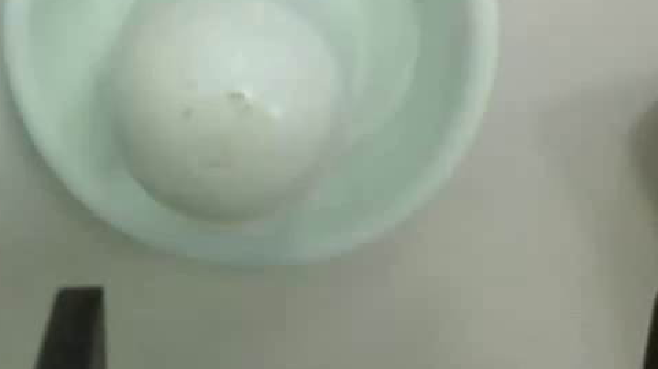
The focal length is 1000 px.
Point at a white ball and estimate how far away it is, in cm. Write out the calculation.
Location: (227, 69)
Edge pixels: (114, 106), (341, 106)
Apparent size = 341 - 114 = 227 px
Real size ~ 4.0 cm
Depth = focal length * real size / apparent size = 1000 * 4.0 / 227 = 17.6 cm
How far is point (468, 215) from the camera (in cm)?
24.0
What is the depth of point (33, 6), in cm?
21.9
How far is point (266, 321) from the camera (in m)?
0.26
